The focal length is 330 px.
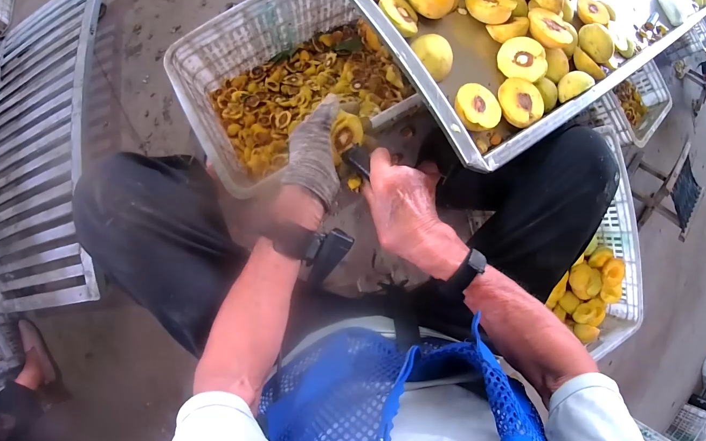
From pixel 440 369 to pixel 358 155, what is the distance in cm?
27.3

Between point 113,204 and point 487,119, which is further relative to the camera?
point 487,119

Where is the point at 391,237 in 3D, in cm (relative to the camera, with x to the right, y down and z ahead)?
(4.4, 2.0, 38.0)

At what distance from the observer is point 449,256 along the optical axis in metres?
0.35

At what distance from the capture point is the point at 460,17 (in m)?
0.43

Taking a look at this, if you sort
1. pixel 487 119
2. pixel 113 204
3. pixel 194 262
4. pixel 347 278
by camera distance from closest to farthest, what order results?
pixel 113 204 → pixel 194 262 → pixel 487 119 → pixel 347 278

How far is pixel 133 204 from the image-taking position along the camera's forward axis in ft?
0.96

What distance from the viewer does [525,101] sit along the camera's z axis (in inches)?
15.28

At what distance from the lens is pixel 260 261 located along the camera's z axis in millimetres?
347

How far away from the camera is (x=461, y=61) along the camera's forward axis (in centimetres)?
43.5

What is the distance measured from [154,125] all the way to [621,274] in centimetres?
130.2

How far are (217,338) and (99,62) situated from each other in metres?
1.03

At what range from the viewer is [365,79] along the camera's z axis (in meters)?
0.73

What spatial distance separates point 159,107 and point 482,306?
2.966ft

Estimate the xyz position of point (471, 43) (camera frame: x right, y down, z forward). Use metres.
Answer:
(0.183, -0.272, 0.432)

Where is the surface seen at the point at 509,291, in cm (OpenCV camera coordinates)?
(17.6, 7.9, 33.5)

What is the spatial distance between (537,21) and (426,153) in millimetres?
424

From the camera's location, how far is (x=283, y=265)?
0.35 m

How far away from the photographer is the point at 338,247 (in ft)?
1.25

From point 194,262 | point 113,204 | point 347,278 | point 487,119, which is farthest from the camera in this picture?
point 347,278

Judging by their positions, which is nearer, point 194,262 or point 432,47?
point 194,262

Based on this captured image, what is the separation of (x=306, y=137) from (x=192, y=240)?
0.18 meters
